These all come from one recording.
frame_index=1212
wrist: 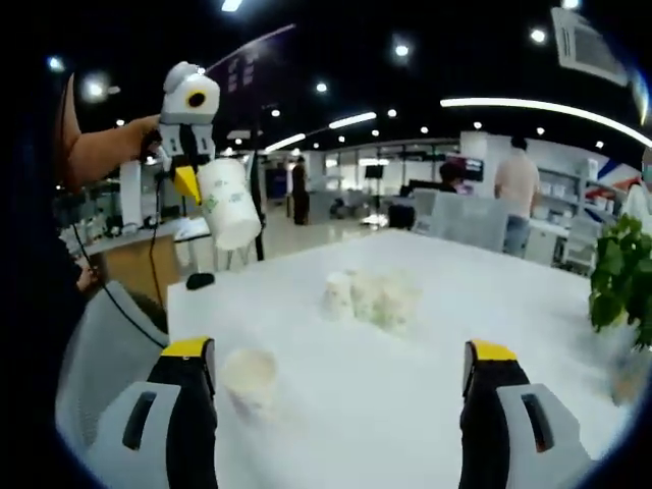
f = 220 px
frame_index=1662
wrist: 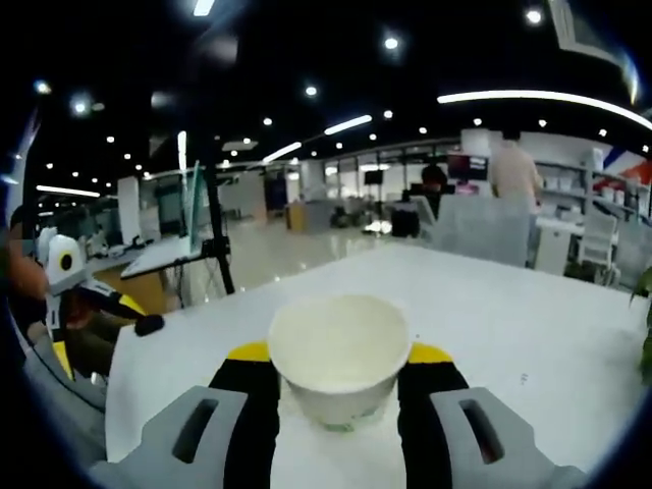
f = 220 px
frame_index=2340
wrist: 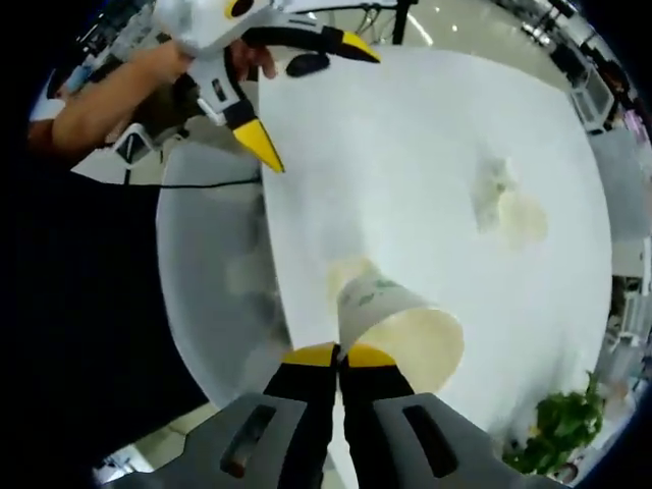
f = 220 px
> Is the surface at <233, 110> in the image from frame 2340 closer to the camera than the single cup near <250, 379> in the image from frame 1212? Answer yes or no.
yes
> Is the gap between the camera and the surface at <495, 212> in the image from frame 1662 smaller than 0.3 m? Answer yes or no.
no
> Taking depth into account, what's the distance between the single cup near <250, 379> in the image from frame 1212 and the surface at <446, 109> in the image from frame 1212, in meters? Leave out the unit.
4.89
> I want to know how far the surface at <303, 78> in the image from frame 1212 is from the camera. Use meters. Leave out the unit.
2.67
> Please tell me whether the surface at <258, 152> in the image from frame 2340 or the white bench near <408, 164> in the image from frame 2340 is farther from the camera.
white bench near <408, 164> in the image from frame 2340
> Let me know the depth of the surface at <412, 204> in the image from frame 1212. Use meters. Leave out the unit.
4.27
